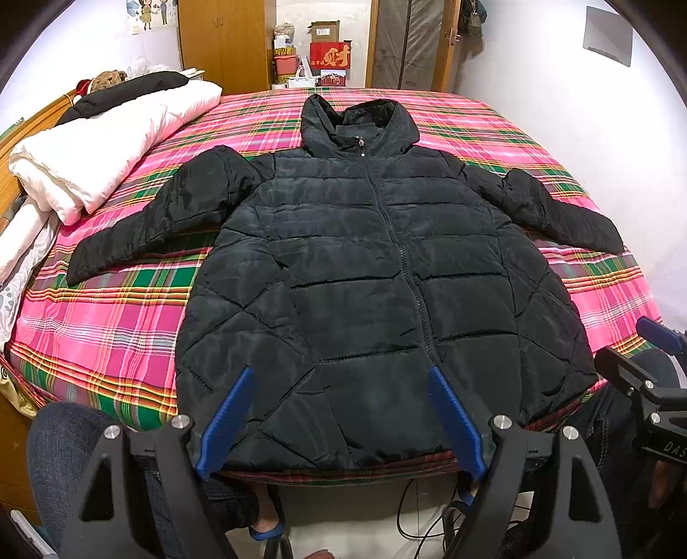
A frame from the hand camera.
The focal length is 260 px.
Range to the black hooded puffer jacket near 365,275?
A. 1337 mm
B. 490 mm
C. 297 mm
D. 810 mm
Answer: C. 297 mm
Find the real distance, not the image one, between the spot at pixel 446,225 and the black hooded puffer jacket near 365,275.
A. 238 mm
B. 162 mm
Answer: B. 162 mm
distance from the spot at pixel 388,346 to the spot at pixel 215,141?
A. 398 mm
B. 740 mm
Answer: B. 740 mm
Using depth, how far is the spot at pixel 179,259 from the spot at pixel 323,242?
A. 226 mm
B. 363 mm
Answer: A. 226 mm
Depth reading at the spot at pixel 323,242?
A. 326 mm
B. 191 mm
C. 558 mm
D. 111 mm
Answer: A. 326 mm
